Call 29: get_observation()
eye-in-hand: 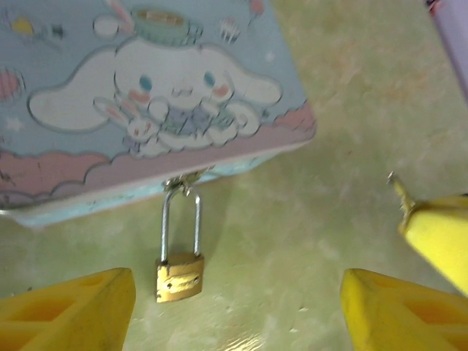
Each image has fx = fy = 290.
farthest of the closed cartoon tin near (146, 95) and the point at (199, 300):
the point at (199, 300)
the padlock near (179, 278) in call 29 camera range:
173 mm
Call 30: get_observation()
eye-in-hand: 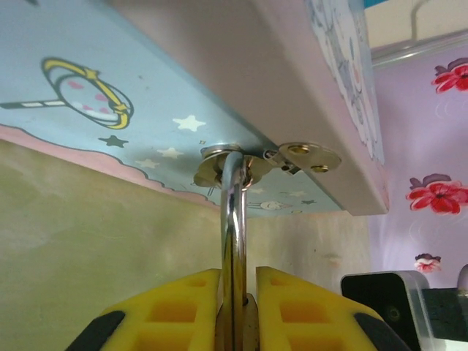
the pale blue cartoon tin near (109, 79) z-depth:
49 mm
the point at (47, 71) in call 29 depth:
116 mm
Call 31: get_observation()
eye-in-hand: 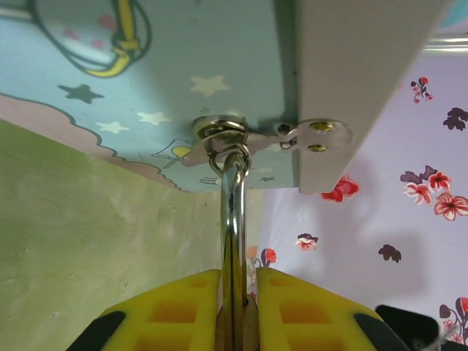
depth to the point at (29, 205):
87 mm
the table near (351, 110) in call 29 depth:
332 mm
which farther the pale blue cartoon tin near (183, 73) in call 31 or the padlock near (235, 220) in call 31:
the padlock
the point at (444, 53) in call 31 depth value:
681 mm
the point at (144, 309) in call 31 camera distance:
65 mm
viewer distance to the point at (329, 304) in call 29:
243 mm
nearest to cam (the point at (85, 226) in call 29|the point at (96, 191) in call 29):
the point at (96, 191) in call 29
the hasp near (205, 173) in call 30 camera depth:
81 mm
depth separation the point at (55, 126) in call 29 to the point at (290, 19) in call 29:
211 mm
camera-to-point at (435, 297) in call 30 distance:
140 mm
